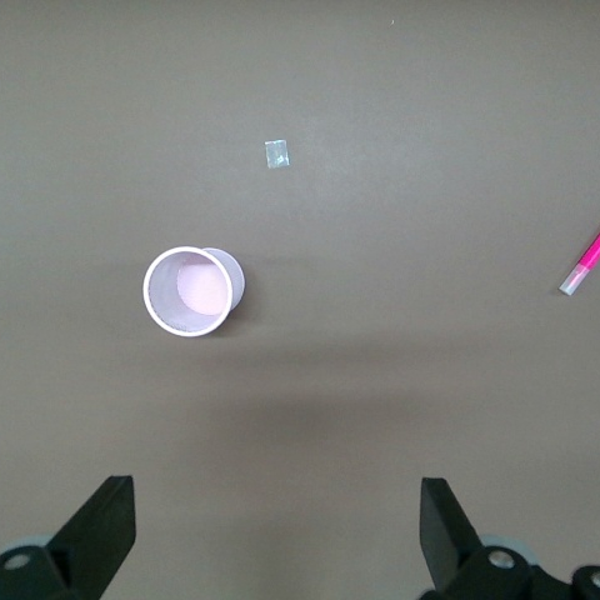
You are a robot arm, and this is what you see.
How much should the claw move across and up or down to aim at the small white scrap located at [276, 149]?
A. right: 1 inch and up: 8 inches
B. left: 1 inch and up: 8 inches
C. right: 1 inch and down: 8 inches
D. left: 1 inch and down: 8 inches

B

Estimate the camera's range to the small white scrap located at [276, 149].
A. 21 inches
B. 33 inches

A

